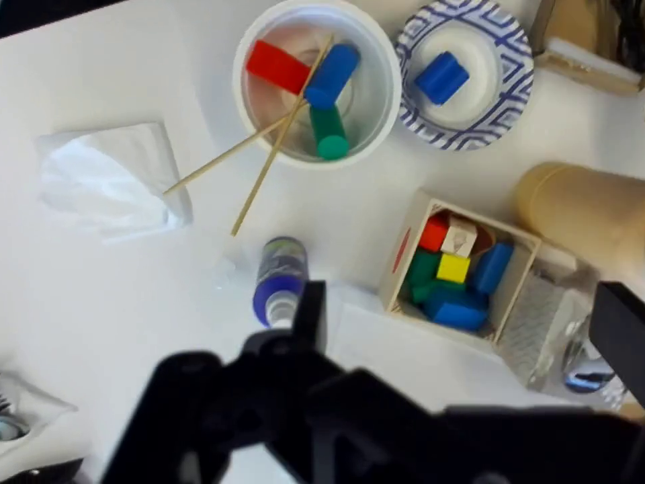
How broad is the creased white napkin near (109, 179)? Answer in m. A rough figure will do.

0.13 metres

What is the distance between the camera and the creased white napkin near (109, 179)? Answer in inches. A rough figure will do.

19 inches

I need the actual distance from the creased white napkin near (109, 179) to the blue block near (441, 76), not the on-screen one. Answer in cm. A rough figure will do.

34 centimetres

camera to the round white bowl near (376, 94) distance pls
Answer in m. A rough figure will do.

0.49 metres

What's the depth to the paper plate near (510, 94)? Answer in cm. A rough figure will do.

52 centimetres

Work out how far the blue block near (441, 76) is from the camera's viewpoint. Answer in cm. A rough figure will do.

50 centimetres

